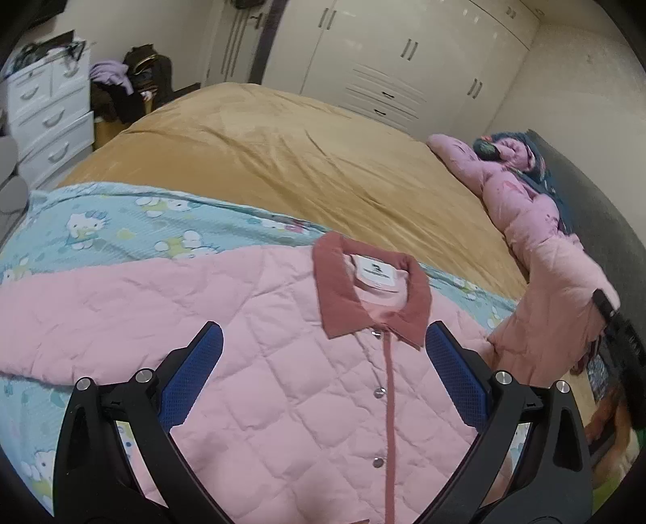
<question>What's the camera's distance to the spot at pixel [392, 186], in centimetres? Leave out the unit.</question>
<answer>77.6</answer>
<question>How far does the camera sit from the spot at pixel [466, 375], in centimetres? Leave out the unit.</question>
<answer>7.0</answer>
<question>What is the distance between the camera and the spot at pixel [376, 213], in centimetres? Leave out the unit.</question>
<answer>61.3</answer>
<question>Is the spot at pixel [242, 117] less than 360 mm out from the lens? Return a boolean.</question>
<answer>False</answer>
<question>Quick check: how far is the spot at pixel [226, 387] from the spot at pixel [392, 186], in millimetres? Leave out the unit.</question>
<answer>741</answer>
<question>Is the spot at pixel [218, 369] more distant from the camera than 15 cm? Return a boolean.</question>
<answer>True</answer>
